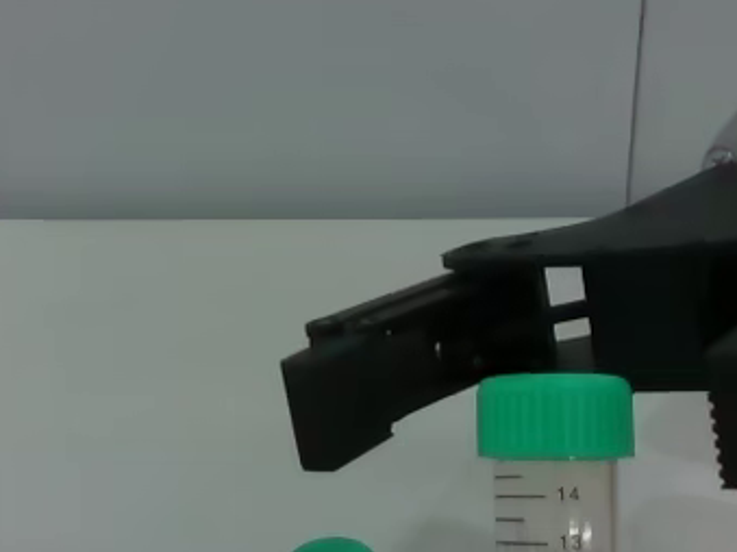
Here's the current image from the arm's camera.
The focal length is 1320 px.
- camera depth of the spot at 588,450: 225 mm.
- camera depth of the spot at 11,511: 498 mm.
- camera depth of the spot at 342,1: 737 mm.
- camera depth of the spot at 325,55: 749 mm.
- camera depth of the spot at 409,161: 775 mm.
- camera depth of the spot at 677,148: 769 mm.
